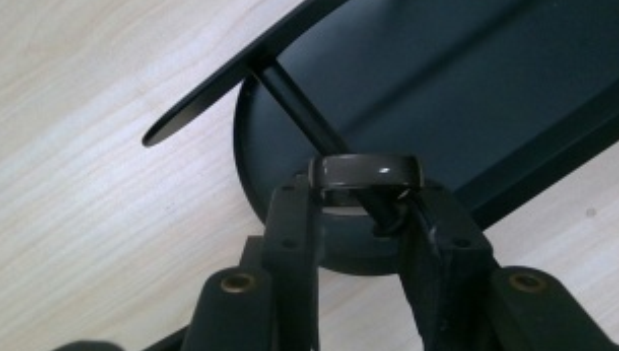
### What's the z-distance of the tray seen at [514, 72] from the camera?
Around 25.5 centimetres.

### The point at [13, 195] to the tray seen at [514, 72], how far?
Approximately 30.4 centimetres.

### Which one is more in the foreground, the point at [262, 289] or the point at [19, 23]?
Pretty sure it's the point at [262, 289].

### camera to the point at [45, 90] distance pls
It's 25.4 centimetres away.

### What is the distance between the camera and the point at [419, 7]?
Approximately 24.9 centimetres.

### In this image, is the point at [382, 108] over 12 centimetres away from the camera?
Yes.

